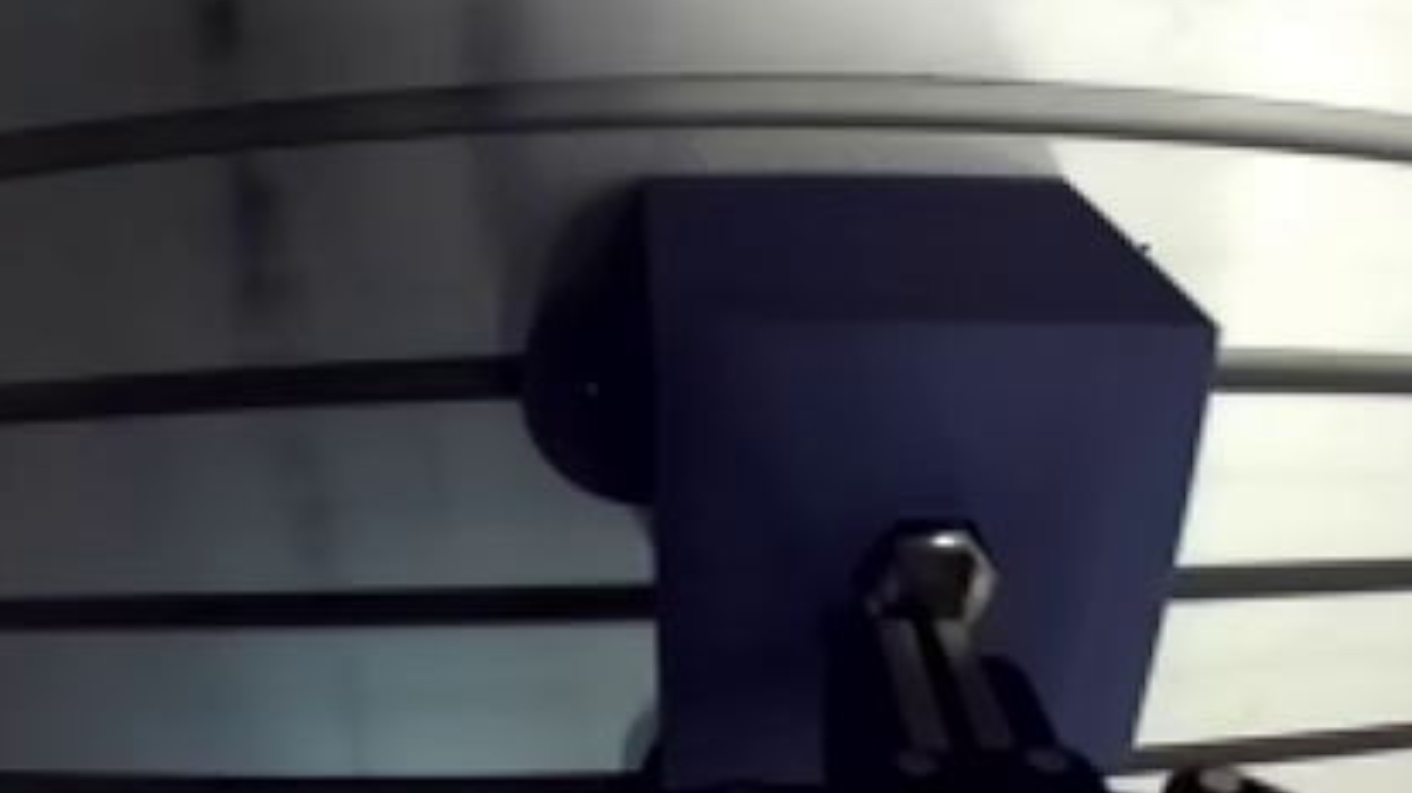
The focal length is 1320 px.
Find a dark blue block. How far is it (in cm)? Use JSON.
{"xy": [938, 357], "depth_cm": 16.2}
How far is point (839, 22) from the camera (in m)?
0.20
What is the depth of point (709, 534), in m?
0.17
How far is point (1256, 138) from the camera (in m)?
0.22
